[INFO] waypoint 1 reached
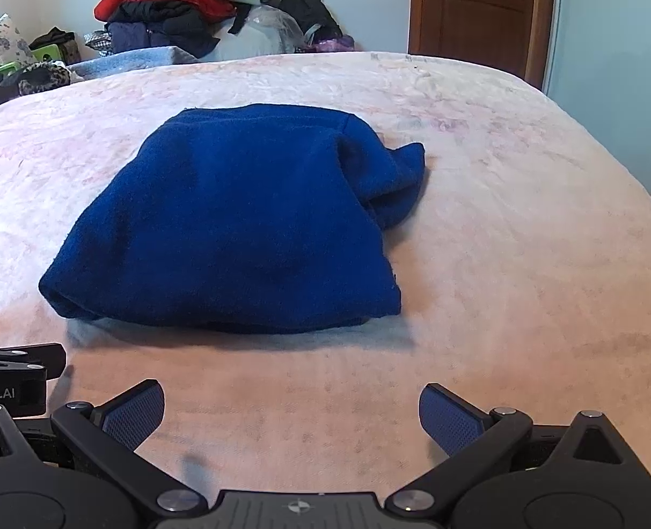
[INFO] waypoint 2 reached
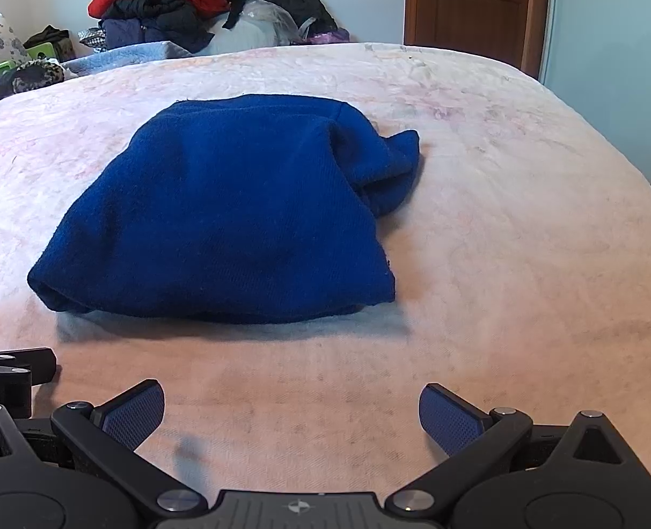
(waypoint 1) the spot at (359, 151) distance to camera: 28 centimetres
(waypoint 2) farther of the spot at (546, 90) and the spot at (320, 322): the spot at (546, 90)
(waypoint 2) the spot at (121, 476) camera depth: 6 centimetres
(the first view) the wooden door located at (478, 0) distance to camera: 189 centimetres
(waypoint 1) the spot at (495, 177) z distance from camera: 34 centimetres
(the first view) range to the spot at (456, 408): 11 centimetres
